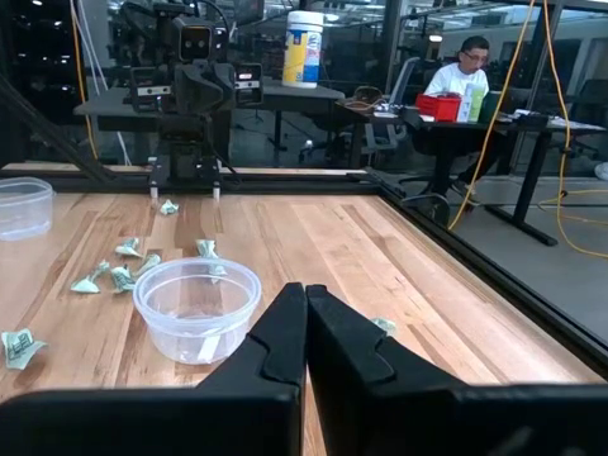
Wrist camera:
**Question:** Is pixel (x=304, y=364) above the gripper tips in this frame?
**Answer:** No.

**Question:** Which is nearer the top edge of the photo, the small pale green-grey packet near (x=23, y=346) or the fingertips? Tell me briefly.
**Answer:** The fingertips are closer to the top edge than the small pale green-grey packet near (x=23, y=346).

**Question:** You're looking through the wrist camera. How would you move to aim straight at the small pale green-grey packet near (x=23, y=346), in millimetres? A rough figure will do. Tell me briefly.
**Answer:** Jog 215 mm to the left and 153 mm down.

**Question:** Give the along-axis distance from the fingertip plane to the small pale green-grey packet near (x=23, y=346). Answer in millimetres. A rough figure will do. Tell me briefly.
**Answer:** Approx. 185 mm.

